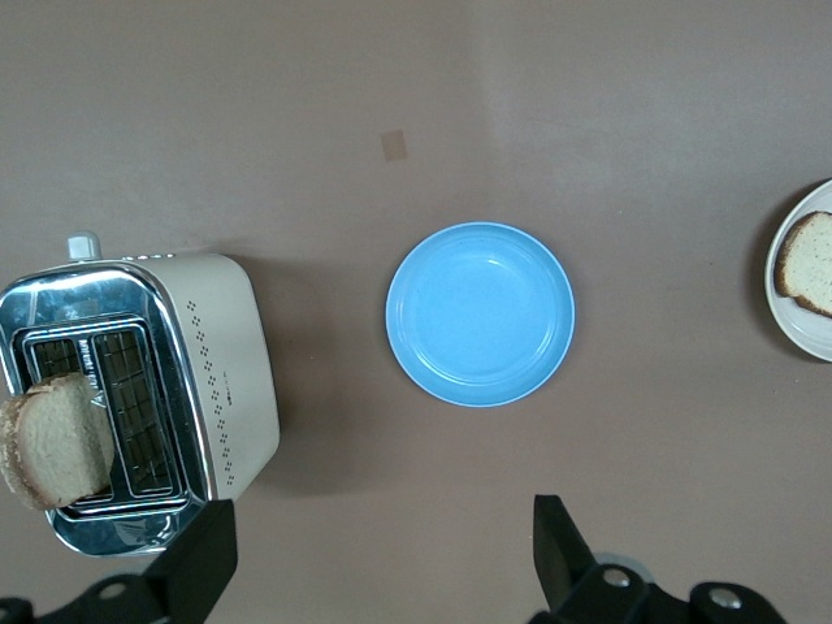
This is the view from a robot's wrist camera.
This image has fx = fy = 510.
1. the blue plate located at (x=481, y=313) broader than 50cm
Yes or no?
No.
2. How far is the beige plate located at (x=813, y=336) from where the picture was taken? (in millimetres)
About 528mm.
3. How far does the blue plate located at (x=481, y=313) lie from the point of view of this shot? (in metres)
About 0.548m.
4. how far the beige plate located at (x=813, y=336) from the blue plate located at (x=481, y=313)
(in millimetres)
About 351mm.
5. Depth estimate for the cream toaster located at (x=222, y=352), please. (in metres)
About 0.461m.
